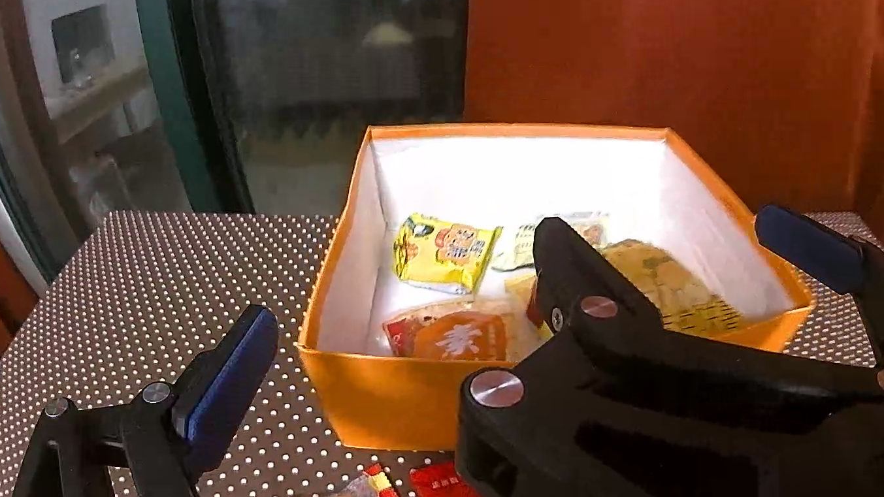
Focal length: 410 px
- teleop here, will the yellow packet at 432,253 fit between the pads at 20 centimetres open?
A. Yes
B. No
- A.
- Quick one: depth of the box at 483,176?
A. 102.5 centimetres
B. 63.4 centimetres
C. 39.2 centimetres
D. 165.6 centimetres
- C.
